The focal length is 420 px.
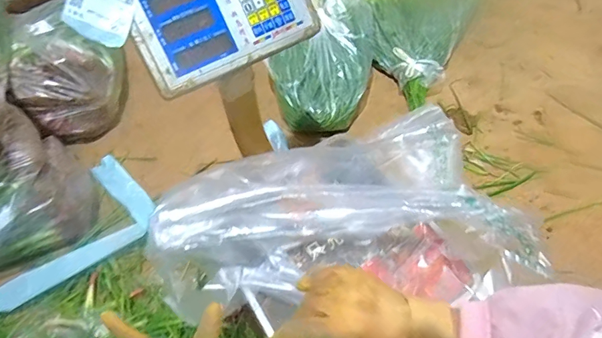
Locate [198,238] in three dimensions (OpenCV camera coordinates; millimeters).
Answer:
(-107, 73, 434)

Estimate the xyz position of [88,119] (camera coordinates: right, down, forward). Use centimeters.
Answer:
(-53.5, -12.6, 102.8)

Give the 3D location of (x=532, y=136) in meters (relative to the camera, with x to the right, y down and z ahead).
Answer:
(0.536, -0.076, 1.007)

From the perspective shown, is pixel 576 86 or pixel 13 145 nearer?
pixel 13 145

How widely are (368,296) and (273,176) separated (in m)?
0.195

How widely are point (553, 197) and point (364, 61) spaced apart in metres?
0.509

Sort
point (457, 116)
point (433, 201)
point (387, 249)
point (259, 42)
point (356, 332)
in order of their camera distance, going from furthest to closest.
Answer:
point (457, 116), point (387, 249), point (259, 42), point (433, 201), point (356, 332)

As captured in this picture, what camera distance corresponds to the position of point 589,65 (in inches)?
43.27

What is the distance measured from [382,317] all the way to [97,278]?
71.1cm

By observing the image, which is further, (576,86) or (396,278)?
(576,86)

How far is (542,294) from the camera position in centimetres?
34.1

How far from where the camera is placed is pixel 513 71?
110.6cm

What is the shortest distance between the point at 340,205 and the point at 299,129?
59.2 centimetres

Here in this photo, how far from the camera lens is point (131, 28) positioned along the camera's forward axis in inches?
19.91

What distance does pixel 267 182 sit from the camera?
19.26 inches

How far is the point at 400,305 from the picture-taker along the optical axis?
356mm

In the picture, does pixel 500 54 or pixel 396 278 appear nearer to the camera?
pixel 396 278

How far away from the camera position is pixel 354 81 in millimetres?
1015

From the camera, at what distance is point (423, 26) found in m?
1.087

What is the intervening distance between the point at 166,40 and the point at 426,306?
425 millimetres

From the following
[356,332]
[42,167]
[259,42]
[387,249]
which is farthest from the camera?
[42,167]

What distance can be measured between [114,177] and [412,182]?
69.9 cm

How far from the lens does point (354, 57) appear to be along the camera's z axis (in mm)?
1030
